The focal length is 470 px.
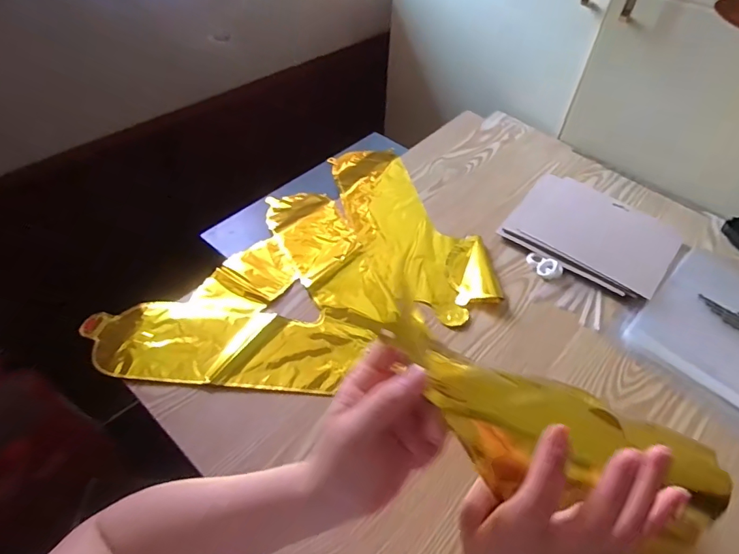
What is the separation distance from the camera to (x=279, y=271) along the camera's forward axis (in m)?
0.650

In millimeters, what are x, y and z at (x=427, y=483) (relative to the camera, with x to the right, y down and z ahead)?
(57, 205, 469)

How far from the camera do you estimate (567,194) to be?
0.760 m

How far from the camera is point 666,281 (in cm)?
65.4

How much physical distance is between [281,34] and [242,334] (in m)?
0.922

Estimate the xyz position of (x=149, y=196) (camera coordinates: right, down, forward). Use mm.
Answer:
(-468, -170, 1001)

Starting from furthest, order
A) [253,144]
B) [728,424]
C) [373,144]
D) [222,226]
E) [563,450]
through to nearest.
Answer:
[253,144] → [373,144] → [222,226] → [728,424] → [563,450]

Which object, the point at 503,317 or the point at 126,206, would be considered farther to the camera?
the point at 126,206

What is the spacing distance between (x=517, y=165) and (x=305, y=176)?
0.373 metres

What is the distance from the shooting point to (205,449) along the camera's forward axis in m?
0.490

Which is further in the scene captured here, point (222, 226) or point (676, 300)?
point (222, 226)

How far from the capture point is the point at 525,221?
2.349ft

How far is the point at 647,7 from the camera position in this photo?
67.7 centimetres

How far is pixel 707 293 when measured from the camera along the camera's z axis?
2.123ft

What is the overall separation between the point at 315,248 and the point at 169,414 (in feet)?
0.958

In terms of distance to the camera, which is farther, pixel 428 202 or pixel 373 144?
pixel 373 144

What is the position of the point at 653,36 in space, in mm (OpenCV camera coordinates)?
(418, -354, 693)

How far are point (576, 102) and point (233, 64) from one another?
2.600ft

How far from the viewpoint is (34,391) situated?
103.3 cm

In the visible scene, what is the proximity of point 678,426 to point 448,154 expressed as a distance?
544mm

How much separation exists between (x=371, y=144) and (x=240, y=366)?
0.518 meters

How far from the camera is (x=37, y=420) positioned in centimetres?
106.1

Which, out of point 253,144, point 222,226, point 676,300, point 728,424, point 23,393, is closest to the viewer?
point 728,424
